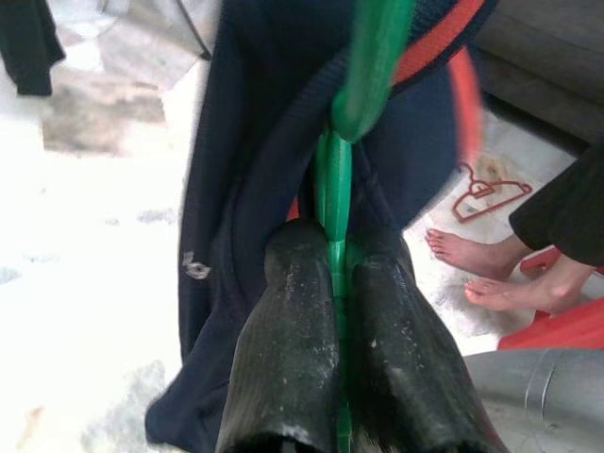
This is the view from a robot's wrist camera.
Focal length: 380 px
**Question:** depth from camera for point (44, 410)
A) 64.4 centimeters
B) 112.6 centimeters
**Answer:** A) 64.4 centimeters

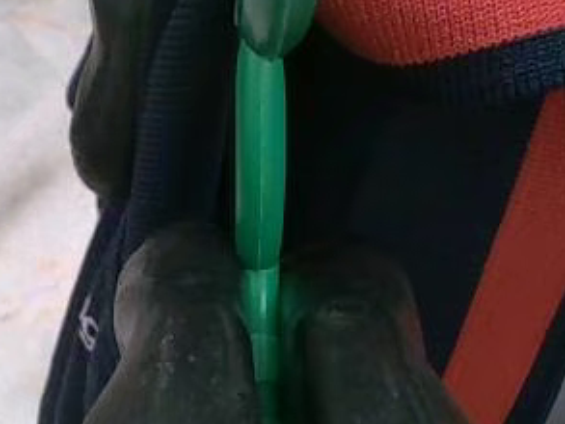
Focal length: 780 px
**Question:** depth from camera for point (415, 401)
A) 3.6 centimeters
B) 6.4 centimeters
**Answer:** B) 6.4 centimeters

